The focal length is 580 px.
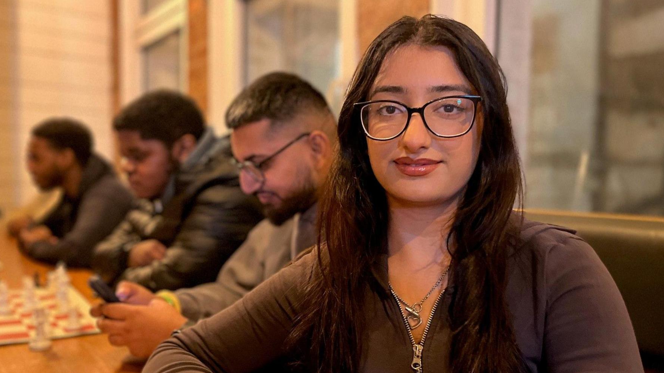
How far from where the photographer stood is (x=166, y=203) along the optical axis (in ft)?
6.97

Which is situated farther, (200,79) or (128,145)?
(200,79)

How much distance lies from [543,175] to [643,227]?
2.58 feet

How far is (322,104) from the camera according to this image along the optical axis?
5.25ft

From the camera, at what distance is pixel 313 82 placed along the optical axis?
274cm

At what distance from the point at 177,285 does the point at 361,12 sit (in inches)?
45.9

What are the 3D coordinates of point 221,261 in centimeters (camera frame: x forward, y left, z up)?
(183, 35, -23)

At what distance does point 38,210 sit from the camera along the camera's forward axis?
3.78 metres

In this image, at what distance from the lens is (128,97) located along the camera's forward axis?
4.59 m

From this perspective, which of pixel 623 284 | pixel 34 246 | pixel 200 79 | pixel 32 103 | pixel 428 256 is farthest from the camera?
pixel 32 103

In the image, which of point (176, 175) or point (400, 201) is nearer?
point (400, 201)

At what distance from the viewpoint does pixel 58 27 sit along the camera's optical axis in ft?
15.1

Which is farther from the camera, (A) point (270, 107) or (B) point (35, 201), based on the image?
(B) point (35, 201)

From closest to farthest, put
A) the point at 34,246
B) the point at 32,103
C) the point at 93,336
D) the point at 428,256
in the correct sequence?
the point at 428,256 → the point at 93,336 → the point at 34,246 → the point at 32,103

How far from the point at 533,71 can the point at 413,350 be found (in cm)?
137

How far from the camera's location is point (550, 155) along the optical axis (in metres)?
1.91

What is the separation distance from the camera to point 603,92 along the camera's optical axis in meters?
1.79

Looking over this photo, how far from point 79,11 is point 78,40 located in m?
0.23

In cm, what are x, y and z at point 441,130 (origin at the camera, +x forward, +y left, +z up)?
(85, -16, 8)

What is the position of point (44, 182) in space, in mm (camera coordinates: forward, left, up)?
(3177, 1549, 23)

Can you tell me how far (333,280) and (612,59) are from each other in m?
1.31

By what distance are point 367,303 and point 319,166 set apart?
655 mm

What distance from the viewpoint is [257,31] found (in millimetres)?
3200
